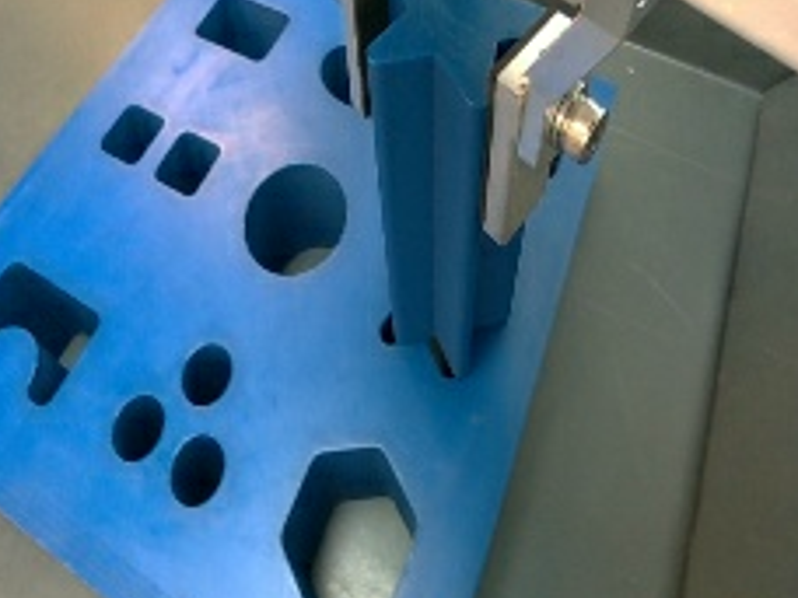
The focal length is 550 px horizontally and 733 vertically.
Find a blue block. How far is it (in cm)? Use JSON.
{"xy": [187, 368], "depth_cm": 19.8}
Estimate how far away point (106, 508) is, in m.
0.177
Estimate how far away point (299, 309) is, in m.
0.206
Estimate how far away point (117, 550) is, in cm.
17.2
